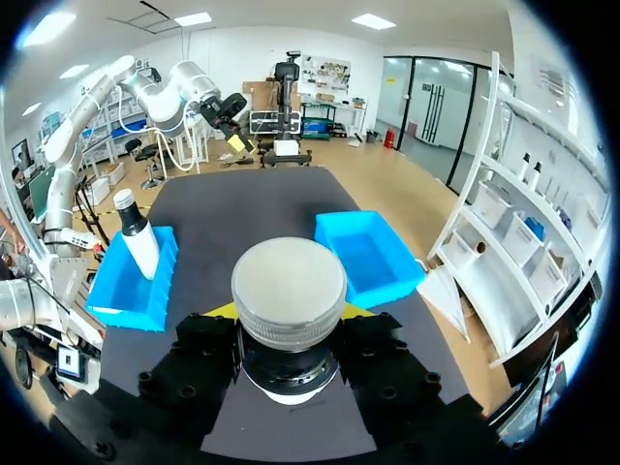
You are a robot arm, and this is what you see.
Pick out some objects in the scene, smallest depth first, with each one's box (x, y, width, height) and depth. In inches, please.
1. white bottle with black top: [113, 189, 47, 91]; 11.0 in
2. blue plastic bin: [315, 211, 110, 98]; 17.3 in
3. white plastic bin: [443, 231, 37, 40]; 45.7 in
4. black office chair: [125, 139, 40, 51]; 77.5 in
5. glass door: [399, 58, 76, 125]; 93.6 in
6. glass door: [375, 57, 38, 90]; 130.6 in
7. cardboard box: [243, 81, 58, 30]; 132.6 in
8. red fire extinguisher: [385, 129, 11, 19]; 150.9 in

